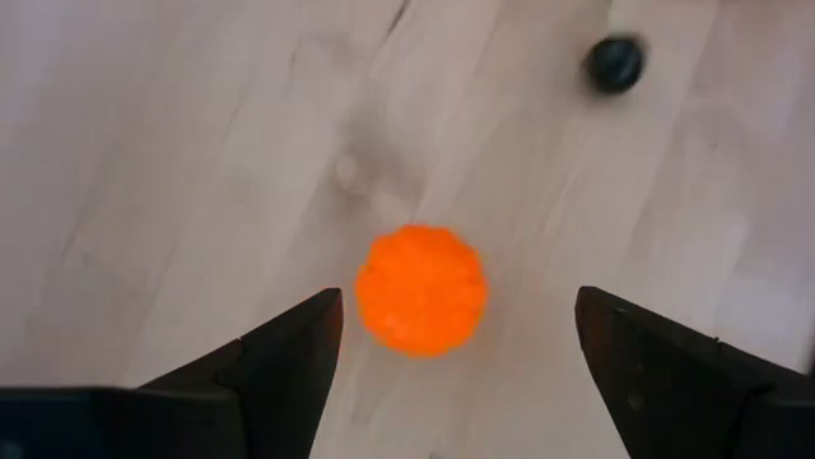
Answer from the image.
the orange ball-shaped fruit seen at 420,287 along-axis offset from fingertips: 0.041 m.
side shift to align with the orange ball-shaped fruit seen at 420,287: Left: 0.007 m.
